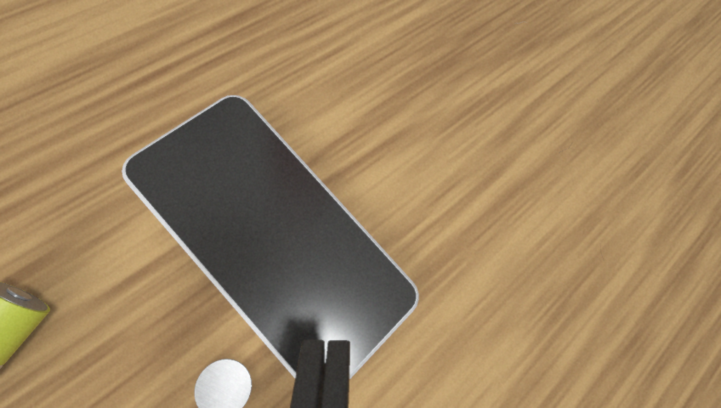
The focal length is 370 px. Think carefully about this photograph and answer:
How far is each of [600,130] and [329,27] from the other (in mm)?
199

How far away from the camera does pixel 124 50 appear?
0.672 feet

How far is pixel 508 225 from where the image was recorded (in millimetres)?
224

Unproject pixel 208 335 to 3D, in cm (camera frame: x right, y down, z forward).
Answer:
(-7.2, 6.2, 17.6)

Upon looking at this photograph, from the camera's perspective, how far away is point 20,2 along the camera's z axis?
0.657 feet

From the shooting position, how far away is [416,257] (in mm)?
207

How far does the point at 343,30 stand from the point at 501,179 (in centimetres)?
13.8

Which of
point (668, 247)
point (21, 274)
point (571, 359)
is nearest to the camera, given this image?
point (21, 274)

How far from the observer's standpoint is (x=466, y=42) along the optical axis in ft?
0.841

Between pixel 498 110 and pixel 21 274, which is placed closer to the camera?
pixel 21 274

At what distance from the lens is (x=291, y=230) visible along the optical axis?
189 mm

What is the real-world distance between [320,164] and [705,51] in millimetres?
337

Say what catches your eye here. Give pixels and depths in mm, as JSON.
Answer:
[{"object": "phone", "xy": [270, 234], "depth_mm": 186}, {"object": "coin", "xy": [223, 385], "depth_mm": 169}]

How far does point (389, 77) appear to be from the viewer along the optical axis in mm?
236

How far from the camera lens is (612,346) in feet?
0.711

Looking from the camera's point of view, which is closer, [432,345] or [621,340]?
[432,345]

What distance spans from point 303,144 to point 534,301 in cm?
16.1

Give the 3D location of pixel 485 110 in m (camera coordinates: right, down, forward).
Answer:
(0.082, -0.062, 0.244)
